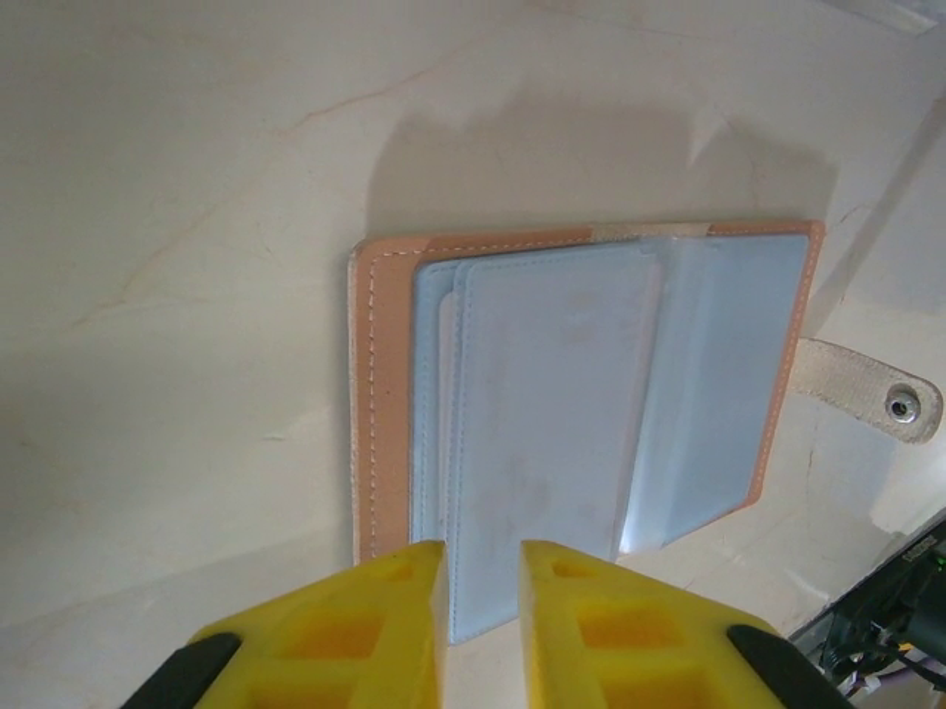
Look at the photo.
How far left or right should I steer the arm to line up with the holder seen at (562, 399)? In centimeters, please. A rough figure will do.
2 centimeters to the right.
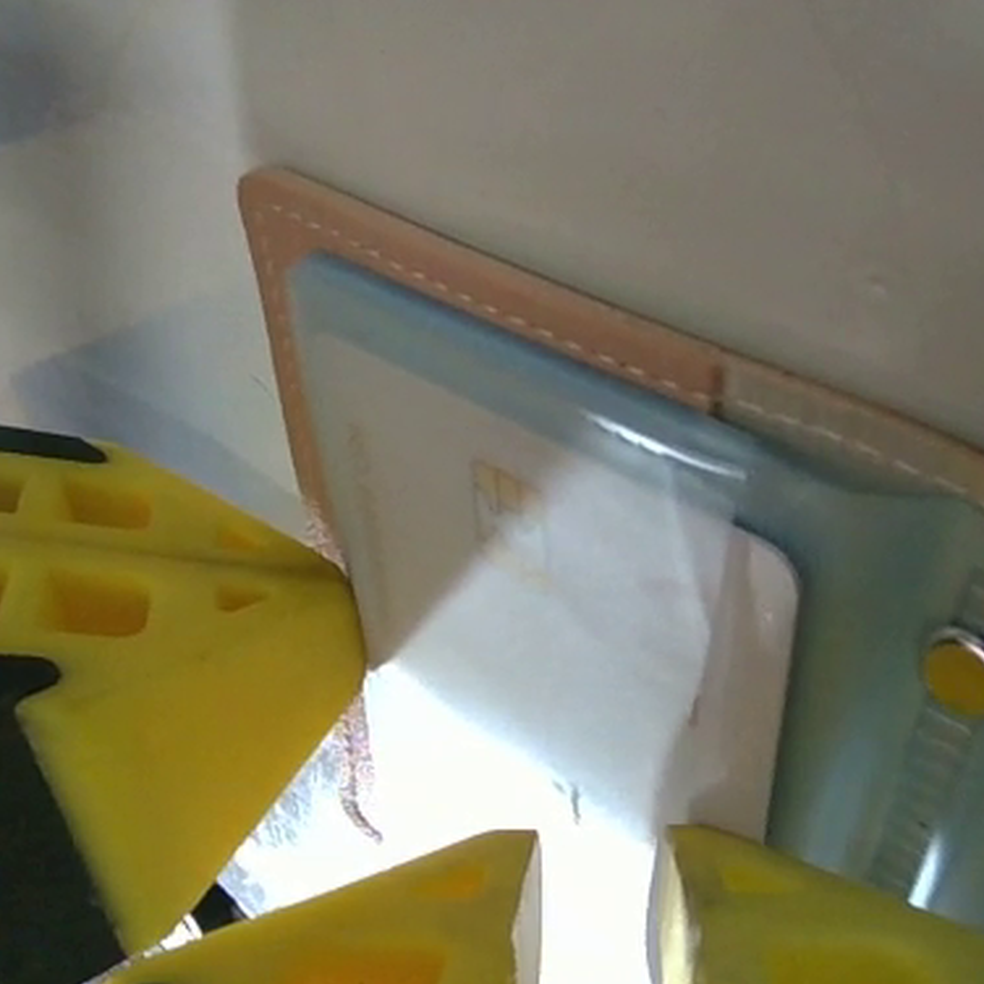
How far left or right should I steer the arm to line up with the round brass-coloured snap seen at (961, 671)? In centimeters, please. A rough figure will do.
2 centimeters to the right.
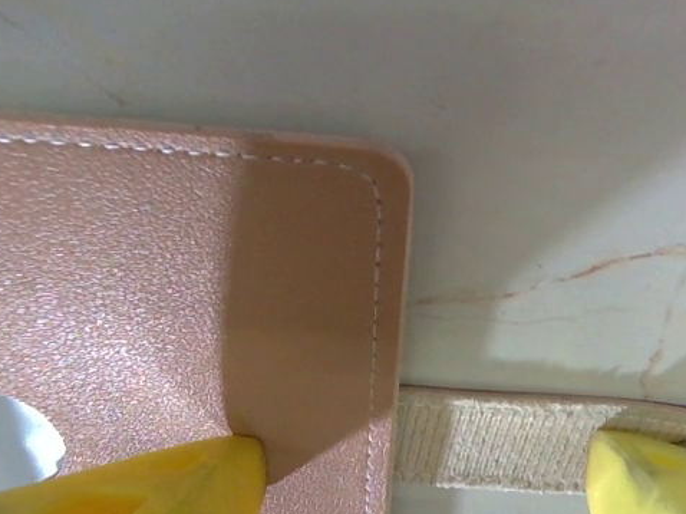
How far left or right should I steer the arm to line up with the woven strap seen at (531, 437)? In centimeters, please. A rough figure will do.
2 centimeters to the right.
